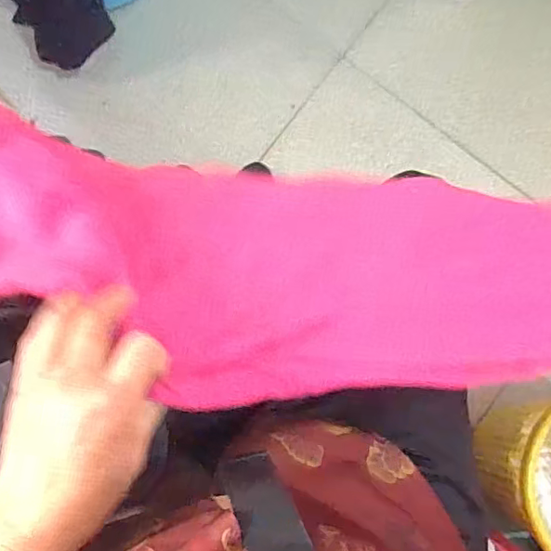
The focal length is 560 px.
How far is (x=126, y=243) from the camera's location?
426mm

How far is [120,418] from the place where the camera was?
289mm

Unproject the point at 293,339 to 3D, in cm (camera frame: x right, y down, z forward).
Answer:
(1.2, 4.9, 41.2)

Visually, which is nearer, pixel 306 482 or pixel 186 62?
pixel 306 482

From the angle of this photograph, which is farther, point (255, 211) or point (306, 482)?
point (255, 211)

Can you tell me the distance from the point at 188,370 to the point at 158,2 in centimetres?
88.5

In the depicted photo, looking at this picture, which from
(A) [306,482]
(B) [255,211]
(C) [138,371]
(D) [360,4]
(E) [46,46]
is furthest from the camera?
(D) [360,4]

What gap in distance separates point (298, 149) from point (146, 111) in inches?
10.95

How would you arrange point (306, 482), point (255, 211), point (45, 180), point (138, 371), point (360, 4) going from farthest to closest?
point (360, 4)
point (255, 211)
point (45, 180)
point (306, 482)
point (138, 371)

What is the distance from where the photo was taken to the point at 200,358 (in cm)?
36.6

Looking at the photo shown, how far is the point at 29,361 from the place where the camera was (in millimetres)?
300

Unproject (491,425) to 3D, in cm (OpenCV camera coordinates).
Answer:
(35.8, 25.5, 94.4)

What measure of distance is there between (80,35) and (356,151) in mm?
509

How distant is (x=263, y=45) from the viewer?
1076 mm

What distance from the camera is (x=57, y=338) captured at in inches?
11.97

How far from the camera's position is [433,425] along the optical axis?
0.453m

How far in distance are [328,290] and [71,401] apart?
9.26 inches

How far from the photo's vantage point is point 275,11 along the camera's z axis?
1.091m

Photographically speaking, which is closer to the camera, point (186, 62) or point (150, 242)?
point (150, 242)

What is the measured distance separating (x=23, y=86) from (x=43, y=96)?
0.109 ft

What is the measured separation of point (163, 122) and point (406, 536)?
842 mm

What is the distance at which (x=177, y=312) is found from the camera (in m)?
0.391

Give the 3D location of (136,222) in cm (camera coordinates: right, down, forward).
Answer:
(-11.2, -4.0, 44.8)
